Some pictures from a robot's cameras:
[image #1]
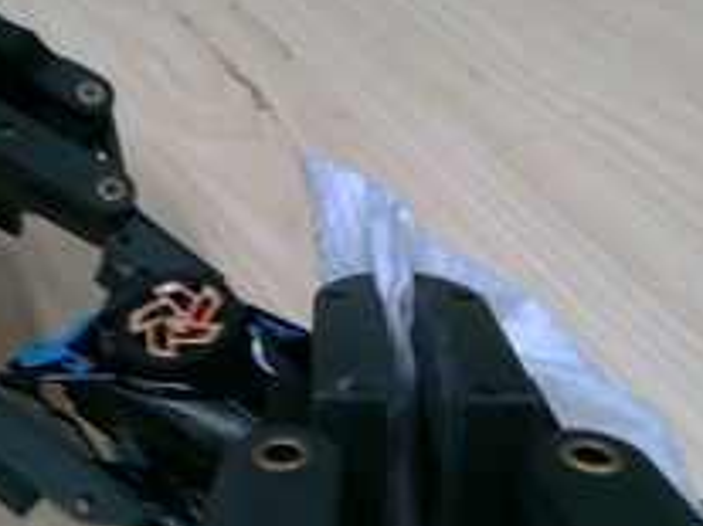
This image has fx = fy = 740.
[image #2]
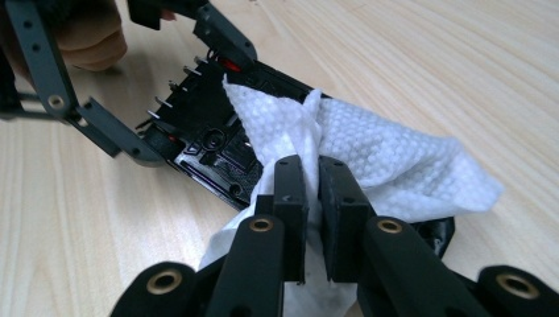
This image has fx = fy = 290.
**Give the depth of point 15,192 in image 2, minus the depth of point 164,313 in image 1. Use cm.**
4.0 centimeters

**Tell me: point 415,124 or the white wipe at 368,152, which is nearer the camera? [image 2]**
The white wipe at 368,152

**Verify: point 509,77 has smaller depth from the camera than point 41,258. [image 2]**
No

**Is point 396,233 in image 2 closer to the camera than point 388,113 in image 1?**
Yes

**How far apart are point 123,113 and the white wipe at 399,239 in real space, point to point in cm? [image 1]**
21.8 centimeters

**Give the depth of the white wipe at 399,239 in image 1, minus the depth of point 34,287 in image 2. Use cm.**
-3.8 centimeters

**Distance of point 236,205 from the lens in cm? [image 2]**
11.9 centimeters

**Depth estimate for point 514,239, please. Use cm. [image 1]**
23.3 centimeters

